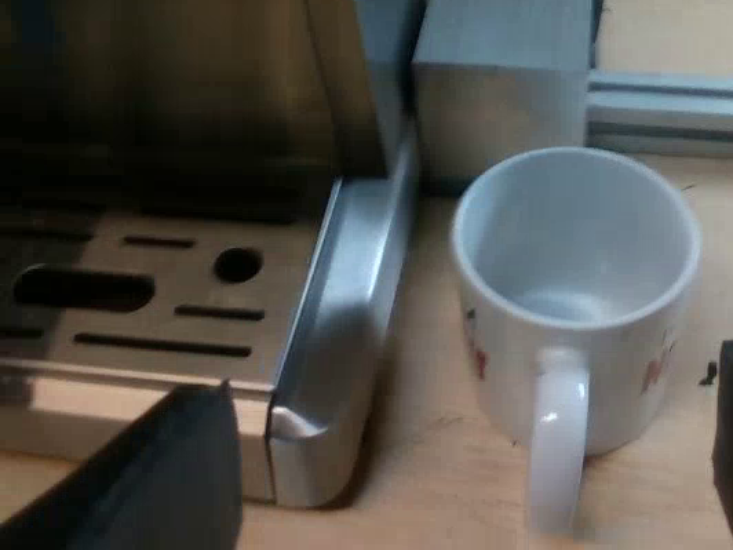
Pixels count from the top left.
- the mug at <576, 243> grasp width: 7.4 cm.
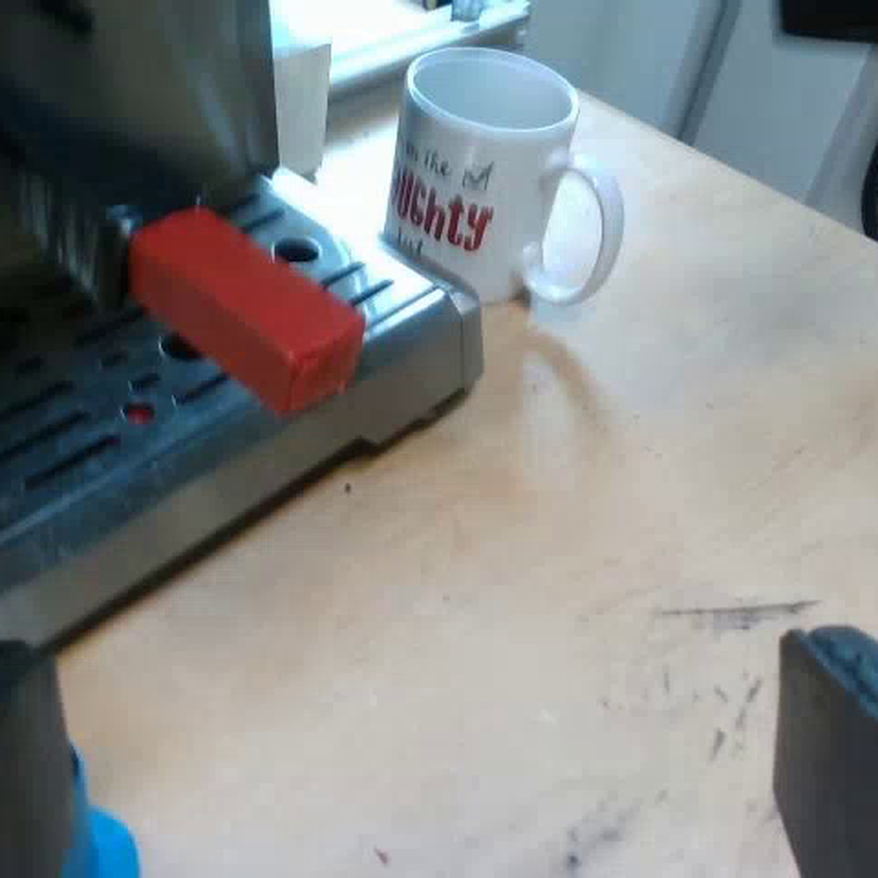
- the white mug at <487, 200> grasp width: 10.4 cm.
